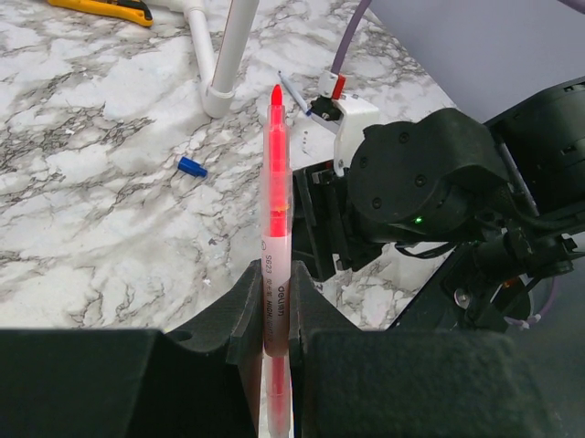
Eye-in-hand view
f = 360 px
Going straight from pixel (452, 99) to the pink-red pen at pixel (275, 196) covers 76.8 cm.
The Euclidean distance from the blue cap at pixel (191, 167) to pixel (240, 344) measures 36.7 cm.
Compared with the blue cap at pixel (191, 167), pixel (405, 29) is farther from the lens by 33.3 cm.
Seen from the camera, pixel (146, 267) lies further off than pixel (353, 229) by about 6.2 cm.
